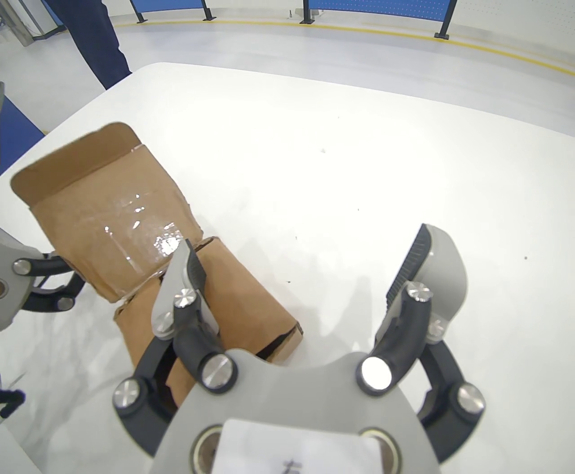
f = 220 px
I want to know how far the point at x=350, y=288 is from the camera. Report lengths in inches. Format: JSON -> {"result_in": 7.8}
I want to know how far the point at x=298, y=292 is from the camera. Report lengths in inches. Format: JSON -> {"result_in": 7.8}
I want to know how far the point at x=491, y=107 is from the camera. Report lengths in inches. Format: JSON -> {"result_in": 54.5}
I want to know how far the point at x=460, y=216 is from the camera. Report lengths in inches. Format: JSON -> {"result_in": 9.1}
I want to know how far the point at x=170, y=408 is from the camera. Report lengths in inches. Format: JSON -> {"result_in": 2.6}
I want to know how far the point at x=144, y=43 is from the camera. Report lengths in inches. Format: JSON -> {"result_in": 99.2}
